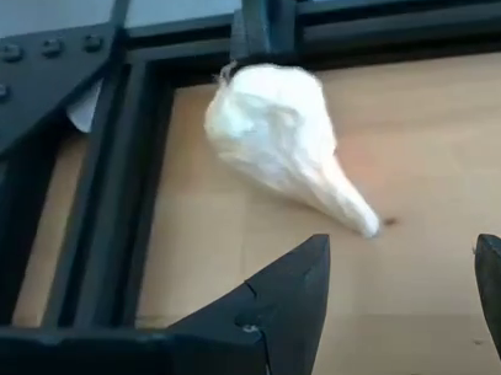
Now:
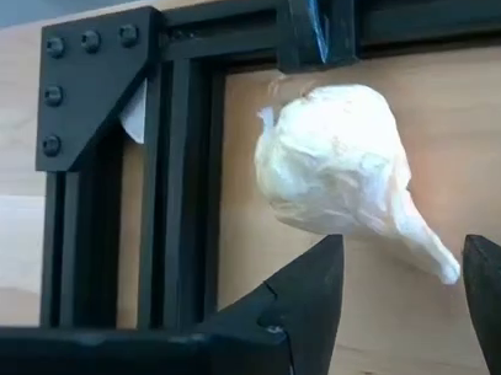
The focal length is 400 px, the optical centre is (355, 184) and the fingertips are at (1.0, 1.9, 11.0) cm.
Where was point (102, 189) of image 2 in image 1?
[28, 184]
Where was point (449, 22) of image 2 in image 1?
[370, 36]
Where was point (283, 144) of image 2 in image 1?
[236, 91]
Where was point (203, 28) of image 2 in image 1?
[162, 42]
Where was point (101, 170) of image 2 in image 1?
[31, 164]
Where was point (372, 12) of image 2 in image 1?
[310, 27]
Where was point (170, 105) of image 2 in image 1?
[123, 99]
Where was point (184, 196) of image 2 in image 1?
[124, 174]
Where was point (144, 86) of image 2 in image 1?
[99, 85]
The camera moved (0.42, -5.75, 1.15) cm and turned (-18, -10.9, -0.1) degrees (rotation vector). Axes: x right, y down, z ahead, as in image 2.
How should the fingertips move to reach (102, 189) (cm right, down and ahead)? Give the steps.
Match in image 1: (28, 184)
Lens distortion: small
Without the rotation = (28, 184) rotated by (18, 10.9, 0.1) degrees = (128, 61)
Disparity in y = 61 - 189 = -128 px
Pixels from centre = 61 - 184 = -123 px
Depth = (focal length * move down - pixels from centre * move ahead) / disparity = (400 * (-5.75) - (-123) * 1.15) / (-128) = (-2300 - (-141.45)) / (-128) = -2158.55 / (-128) = 16.9 cm
Right of the camera = (x - centre x) * depth / focal length = (102 - 355) * 16.9 / 400 = -10.7 cm
Down from the camera = (y - centre y) * depth / focal length = (189 - 184) * 16.9 / 400 = 0.2 cm
Offset = (right, down, depth) - fingertips = (-10.7, 0.2, 16.9) - (1.0, 1.9, 11.0) = (-11.7, -1.7, 5.9) cm
Between the fingers? no
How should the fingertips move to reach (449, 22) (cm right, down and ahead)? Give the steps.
Match in image 1: (370, 36)
Lens distortion: small
Without the rotation = (370, 36) rotated by (18, 10.9, 0.1) degrees = (460, -140)
Disparity in y = -140 - 22 = -162 px
Pixels from centre = -140 - 184 = -324 px
Depth = (focal length * move down - pixels from centre * move ahead) / disparity = (400 * (-5.75) - (-324) * 1.15) / (-162) = (-2300 - (-372.6)) / (-162) = -1927.4 / (-162) = 11.9 cm
Right of the camera = (x - centre x) * depth / focal length = (449 - 355) * 11.9 / 400 = 2.8 cm
Down from the camera = (y - centre y) * depth / focal length = (22 - 184) * 11.9 / 400 = -4.8 cm
Offset = (right, down, depth) - fingertips = (2.8, -4.8, 11.9) - (1.0, 1.9, 11.0) = (1.8, -6.7, 0.9) cm
Between the fingers? no
